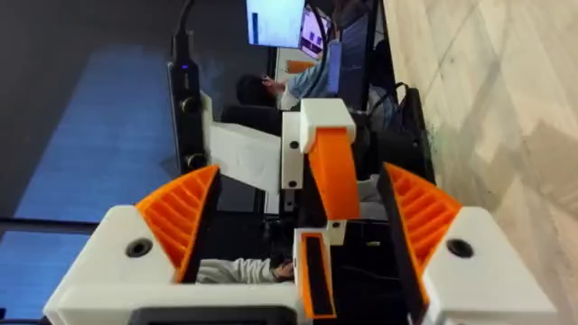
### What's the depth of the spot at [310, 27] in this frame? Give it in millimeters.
1693 mm

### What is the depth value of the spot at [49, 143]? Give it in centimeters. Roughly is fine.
209 cm

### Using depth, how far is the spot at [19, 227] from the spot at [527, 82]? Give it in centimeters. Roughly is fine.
257 cm

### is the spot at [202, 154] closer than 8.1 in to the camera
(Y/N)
N

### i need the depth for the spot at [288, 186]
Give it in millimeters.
300 mm

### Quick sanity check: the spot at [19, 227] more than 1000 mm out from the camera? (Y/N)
Y

